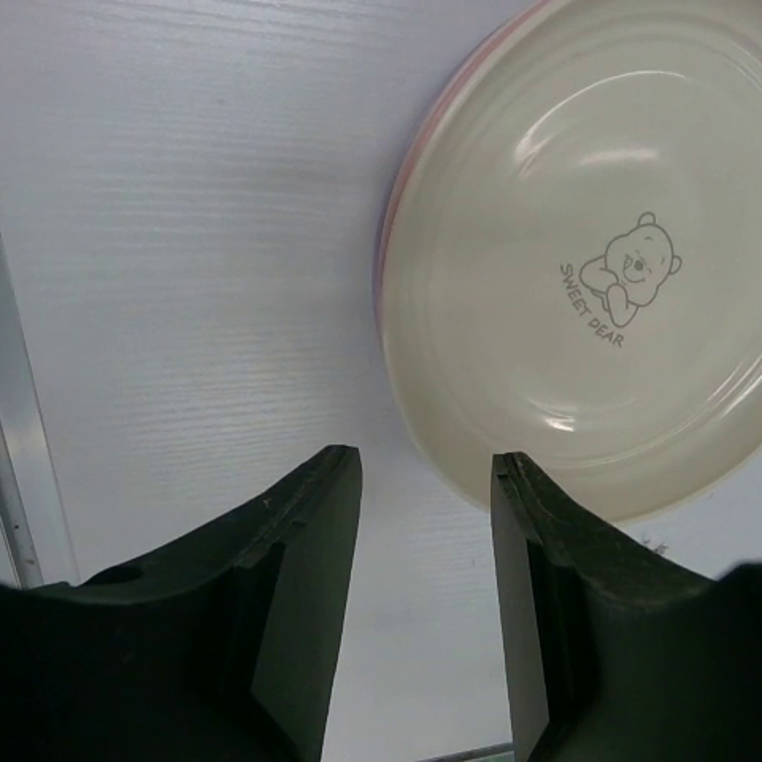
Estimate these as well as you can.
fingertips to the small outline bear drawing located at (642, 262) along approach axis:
11 centimeters
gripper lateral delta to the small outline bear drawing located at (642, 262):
right: 8 centimeters
